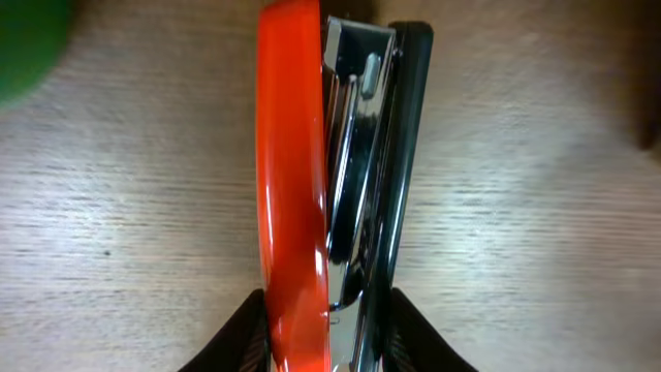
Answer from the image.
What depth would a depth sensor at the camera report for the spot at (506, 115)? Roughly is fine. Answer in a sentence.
Along the camera's viewing axis, the spot at (506, 115) is 9 cm out.
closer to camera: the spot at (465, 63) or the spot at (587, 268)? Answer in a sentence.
Of the spot at (465, 63) and the spot at (587, 268), the camera is closer to the spot at (465, 63).
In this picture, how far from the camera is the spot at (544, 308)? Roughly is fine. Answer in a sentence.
From the lens, the spot at (544, 308) is about 14 cm away.
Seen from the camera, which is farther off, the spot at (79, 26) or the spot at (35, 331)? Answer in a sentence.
In this photo, of the spot at (79, 26) and the spot at (35, 331), the more distant one is the spot at (35, 331).
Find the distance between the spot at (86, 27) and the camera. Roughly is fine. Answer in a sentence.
As far as I can tell, the spot at (86, 27) is 8 cm from the camera.
